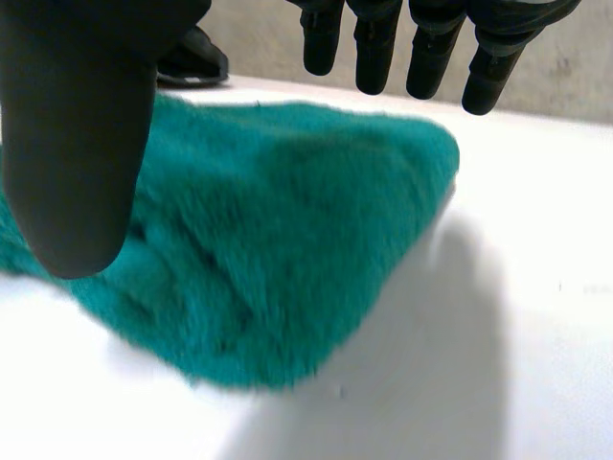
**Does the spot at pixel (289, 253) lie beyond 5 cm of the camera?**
yes

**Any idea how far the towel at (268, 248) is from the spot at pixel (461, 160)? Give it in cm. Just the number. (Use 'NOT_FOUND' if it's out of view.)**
25.9

